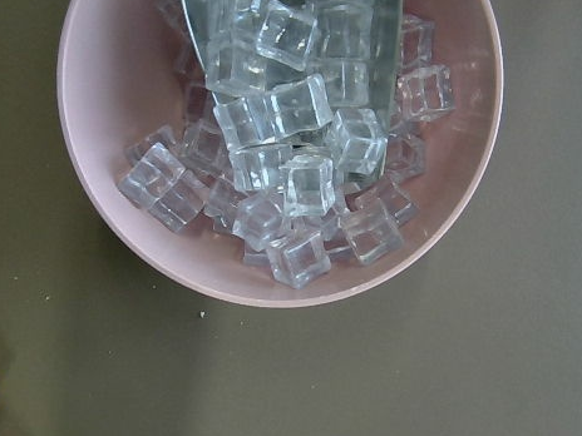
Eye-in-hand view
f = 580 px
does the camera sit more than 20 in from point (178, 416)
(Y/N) N
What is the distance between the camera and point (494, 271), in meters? around 0.361 m
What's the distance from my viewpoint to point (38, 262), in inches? around 14.4 in
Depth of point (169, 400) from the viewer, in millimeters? around 369 mm
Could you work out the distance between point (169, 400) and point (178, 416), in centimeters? around 1.2 cm
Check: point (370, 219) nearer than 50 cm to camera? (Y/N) Y
